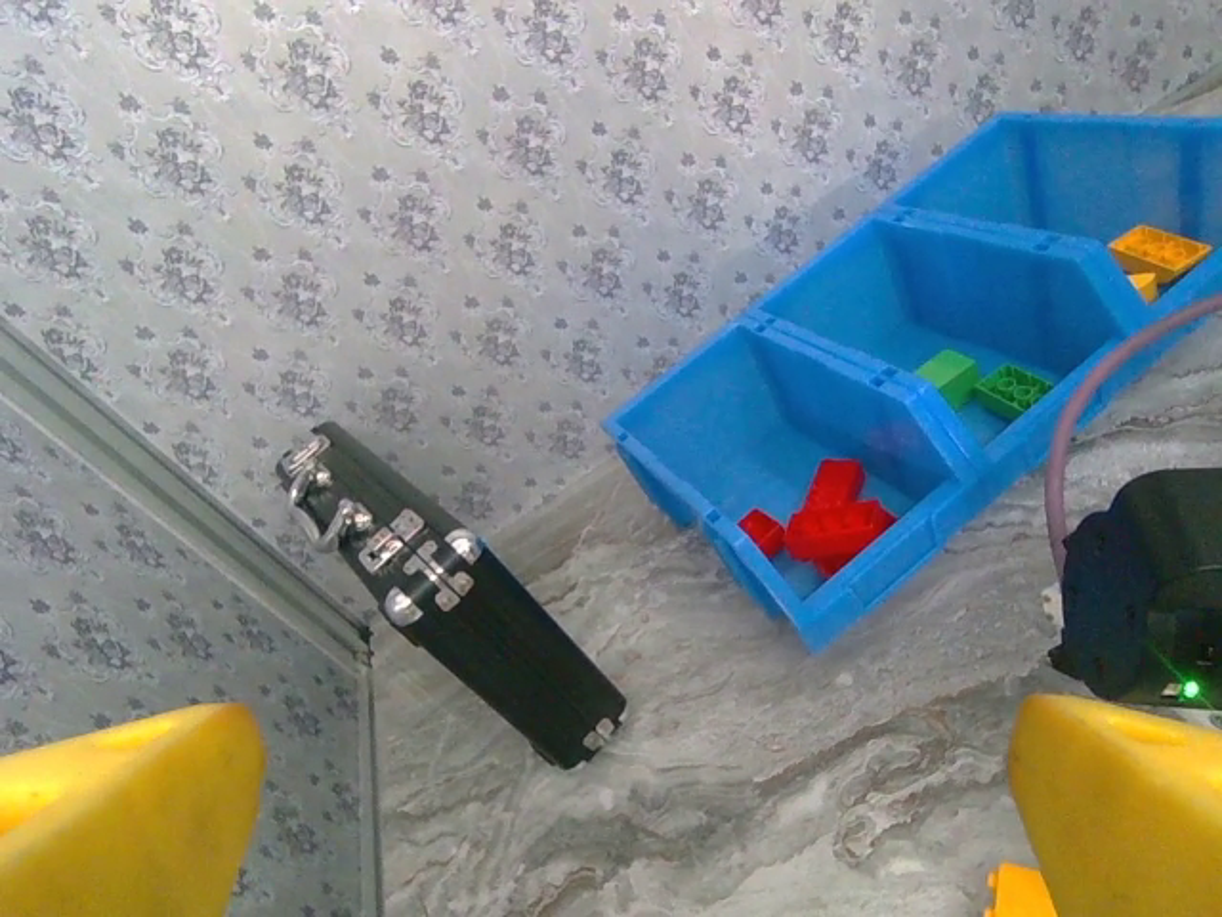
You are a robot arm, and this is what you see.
To be horizontally centred in the wrist-camera photo, does the yellow lego at pixel [1148, 249] need to move right or left?
=> left
At a 3 centimetres opening, is the black latched case at pixel [443, 591] too wide for the gripper fingers?
=> yes
Someone wants to drag the black latched case at pixel [443, 591] to the yellow lego at pixel [1148, 249]. Do they drag it right or left in the picture?
=> right
the move from the black latched case at pixel [443, 591] to the green brick at pixel [951, 371] in camera left/right, up/down, forward/back? Measure in cm. Positive means left and up and forward.
=> [-35.1, 13.9, 16.7]
